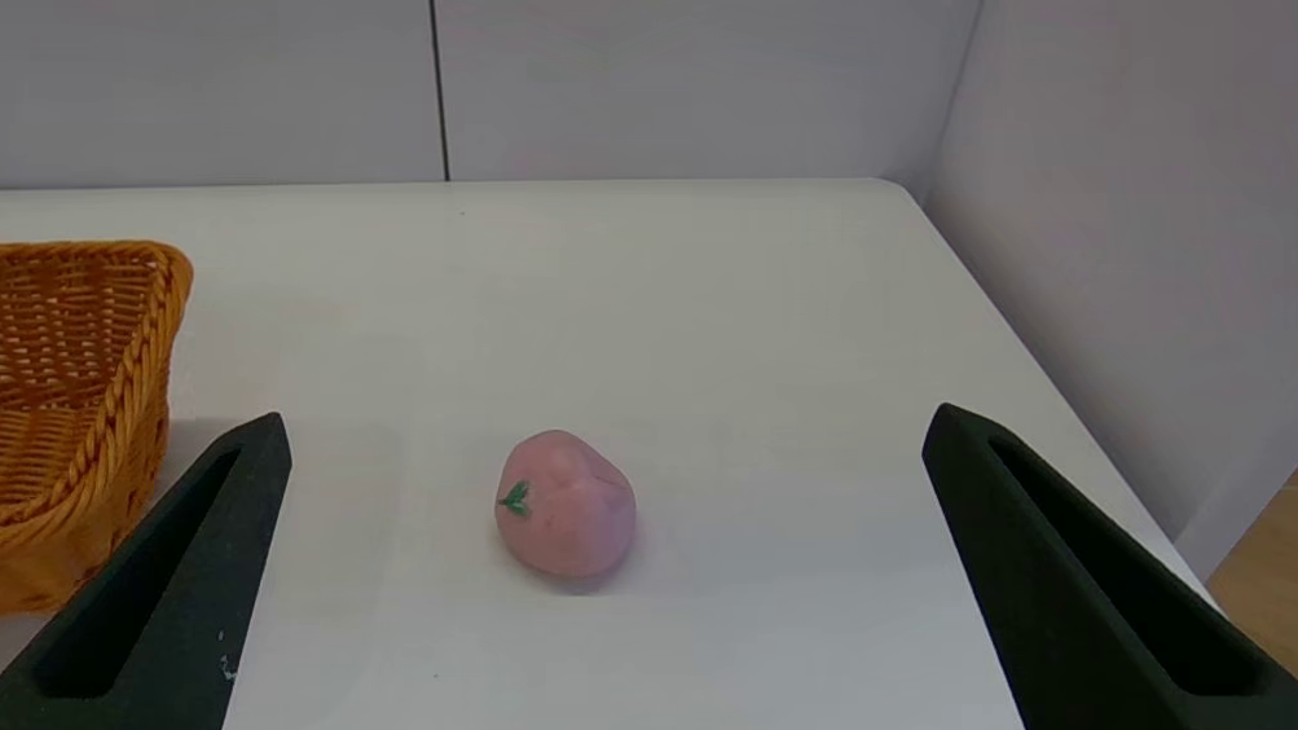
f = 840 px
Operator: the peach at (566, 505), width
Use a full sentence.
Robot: Edge to edge, the peach at (566, 505) spans 5.7 cm.
